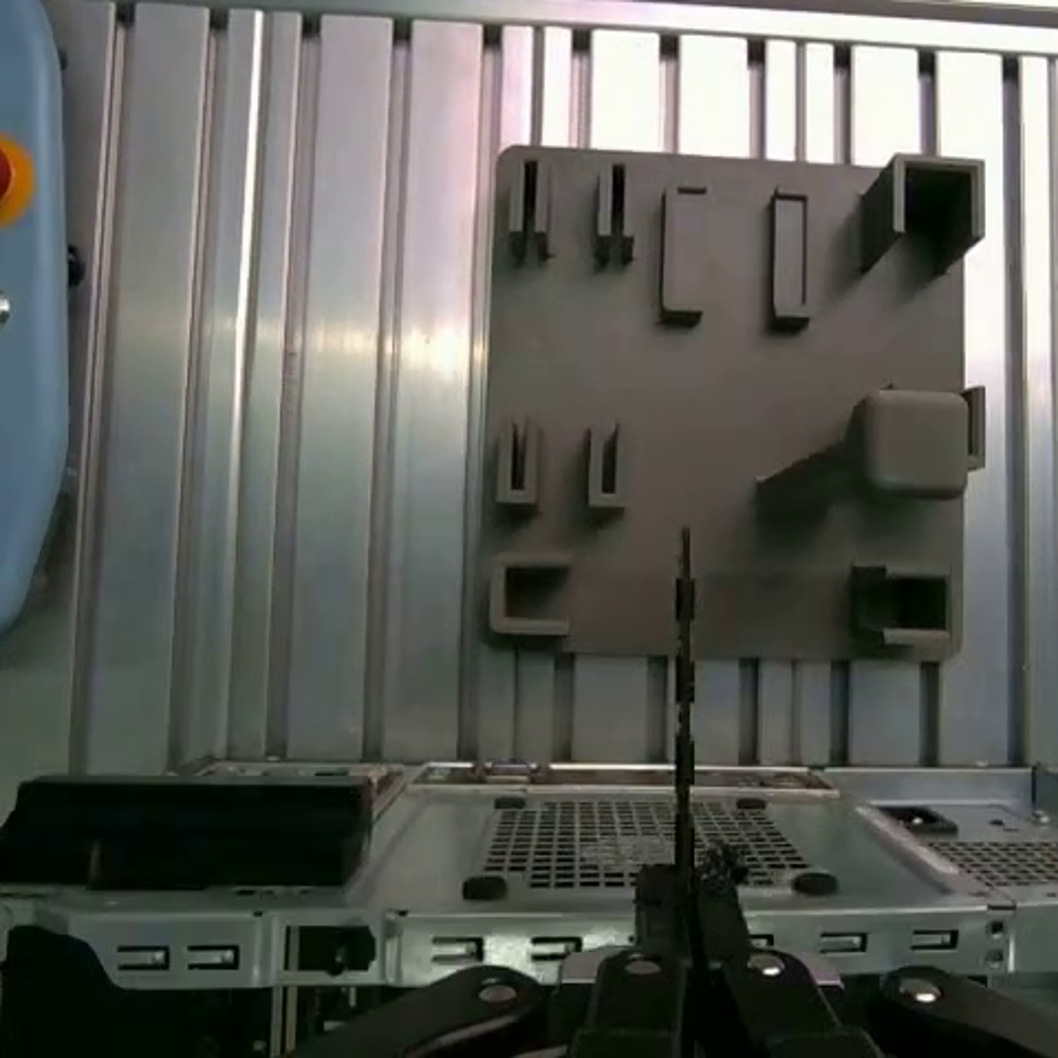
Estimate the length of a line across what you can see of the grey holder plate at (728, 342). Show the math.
Real size ≈ 21.5 cm
Opposite edges: (729, 656), (741, 162)
Size in the image = √((741 − 729)² + (656 − 162)²) = 494 px
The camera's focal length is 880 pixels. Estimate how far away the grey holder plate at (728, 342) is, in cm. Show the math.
Depth = focal length × real size / size in the image = 880 × 21.5 / 494 = 38.3 cm
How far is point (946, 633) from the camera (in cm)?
33.6
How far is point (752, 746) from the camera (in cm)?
37.4
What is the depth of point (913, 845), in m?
0.25
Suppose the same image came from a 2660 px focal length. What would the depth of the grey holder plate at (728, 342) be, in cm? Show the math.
Depth = focal length × real size / size in the image = 2660 × 21.5 / 494 = 115.8 cm
